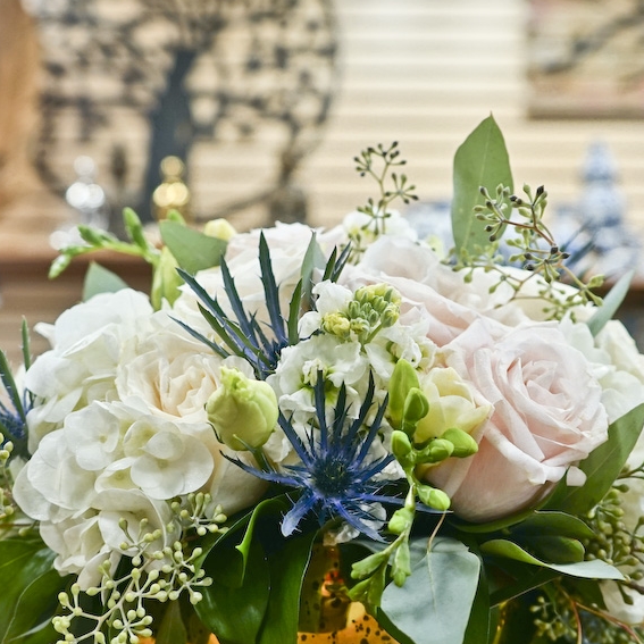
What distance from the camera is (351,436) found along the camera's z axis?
2.10 feet

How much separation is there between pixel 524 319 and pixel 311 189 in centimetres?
267

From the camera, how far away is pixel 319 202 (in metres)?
3.36

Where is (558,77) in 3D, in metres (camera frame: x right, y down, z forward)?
(0.65, -0.67, 3.40)

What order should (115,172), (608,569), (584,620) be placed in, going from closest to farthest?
(608,569)
(584,620)
(115,172)

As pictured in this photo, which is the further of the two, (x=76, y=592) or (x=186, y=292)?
(x=186, y=292)

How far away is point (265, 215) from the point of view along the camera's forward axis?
11.0 ft

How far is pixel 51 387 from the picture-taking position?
2.33 feet

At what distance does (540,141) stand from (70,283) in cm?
134

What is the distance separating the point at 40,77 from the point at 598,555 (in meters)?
3.00

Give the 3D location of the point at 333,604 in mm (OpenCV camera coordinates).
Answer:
(6, 161, 686)

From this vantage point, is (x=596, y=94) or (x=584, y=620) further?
(x=596, y=94)

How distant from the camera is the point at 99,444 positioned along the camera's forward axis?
0.67m

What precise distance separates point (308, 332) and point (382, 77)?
9.53 feet

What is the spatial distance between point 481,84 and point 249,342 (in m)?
2.88

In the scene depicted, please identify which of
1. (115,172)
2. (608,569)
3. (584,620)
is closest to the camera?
(608,569)

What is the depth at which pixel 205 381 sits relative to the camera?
67 cm

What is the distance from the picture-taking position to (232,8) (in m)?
3.47

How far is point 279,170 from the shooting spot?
11.1ft

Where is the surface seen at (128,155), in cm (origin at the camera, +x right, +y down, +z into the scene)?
(-52, -45, 337)

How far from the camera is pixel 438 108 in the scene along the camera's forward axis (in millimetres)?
3447

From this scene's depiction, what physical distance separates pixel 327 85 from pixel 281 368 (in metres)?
2.88

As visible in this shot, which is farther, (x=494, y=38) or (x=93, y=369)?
(x=494, y=38)
